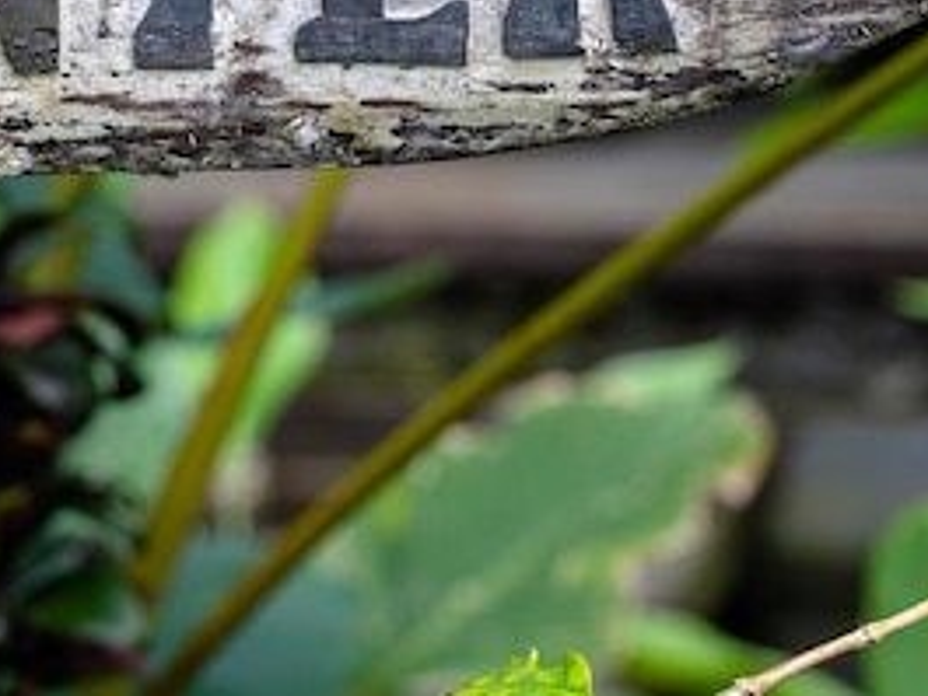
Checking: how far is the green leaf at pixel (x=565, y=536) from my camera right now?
About 1.6 metres.
